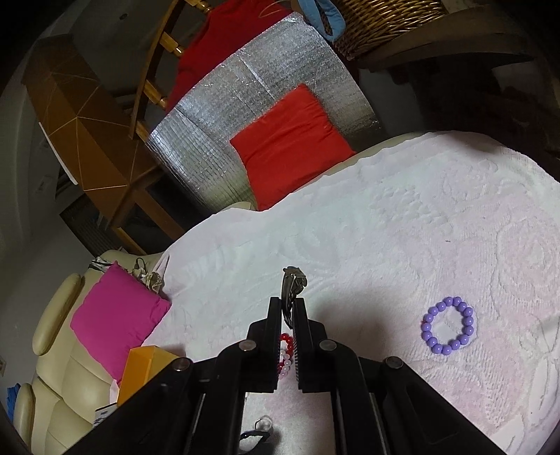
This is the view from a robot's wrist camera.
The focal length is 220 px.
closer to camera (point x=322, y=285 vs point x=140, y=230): point x=322, y=285
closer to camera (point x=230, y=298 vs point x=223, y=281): point x=230, y=298
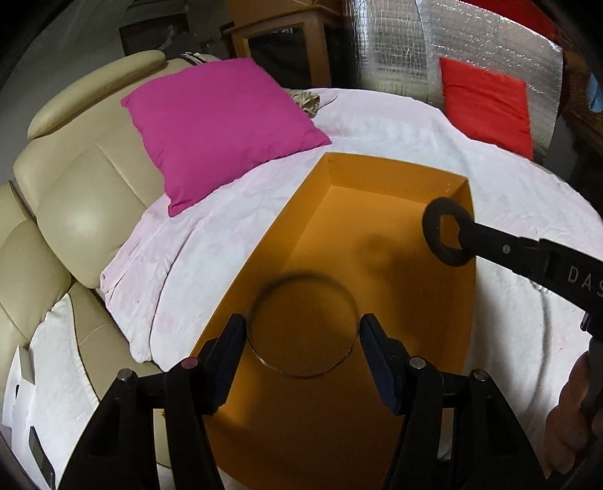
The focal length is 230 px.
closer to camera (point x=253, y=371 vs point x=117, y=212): point x=253, y=371
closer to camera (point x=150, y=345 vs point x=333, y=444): point x=333, y=444
